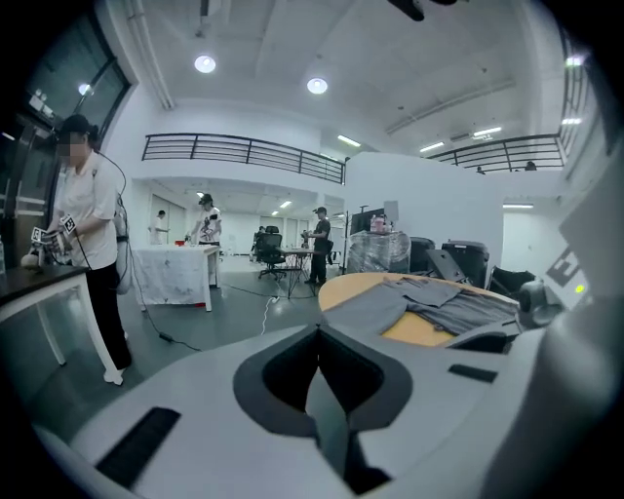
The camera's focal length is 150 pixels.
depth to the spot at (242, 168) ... 329 centimetres.
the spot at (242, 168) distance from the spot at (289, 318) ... 373 centimetres.
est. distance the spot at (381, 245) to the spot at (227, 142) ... 444 centimetres.
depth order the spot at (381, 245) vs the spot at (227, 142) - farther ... The spot at (227, 142).
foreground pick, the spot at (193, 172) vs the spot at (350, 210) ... The spot at (193, 172).
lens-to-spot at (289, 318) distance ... 162 centimetres.
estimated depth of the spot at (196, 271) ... 142 centimetres.
